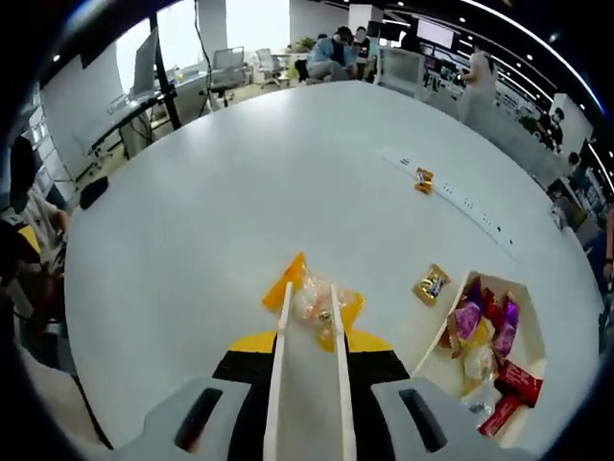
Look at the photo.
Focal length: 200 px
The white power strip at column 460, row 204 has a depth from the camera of 24.4 cm.
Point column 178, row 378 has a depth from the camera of 11.3 cm.
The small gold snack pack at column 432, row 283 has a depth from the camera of 16.9 cm.
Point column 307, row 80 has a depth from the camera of 182.9 cm.
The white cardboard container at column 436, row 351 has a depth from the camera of 13.0 cm.
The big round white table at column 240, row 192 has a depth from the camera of 23.9 cm.
